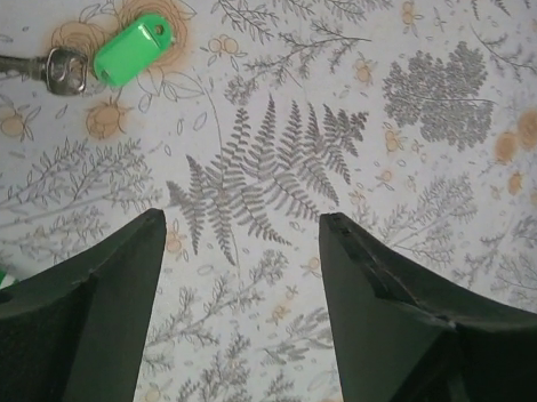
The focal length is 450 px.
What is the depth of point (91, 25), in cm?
23.1
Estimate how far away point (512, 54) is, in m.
0.39
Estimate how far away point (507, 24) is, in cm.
38.8
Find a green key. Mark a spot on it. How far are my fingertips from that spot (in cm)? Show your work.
Where the fingertips would meet: pixel (239, 220), depth ≈ 14.9 cm
Green key: pixel (127, 55), depth ≈ 23.7 cm
Ahead = object depth - fingertip depth = 23.7 - 14.9 = 8.8 cm
Right of the fingertips ≈ -6.2 cm
Down from the fingertips ≈ -7.7 cm
Distance = √(ahead² + right² + down²) = √(8.8² + (-6.2)² + (-7.7)²) = 13.2 cm
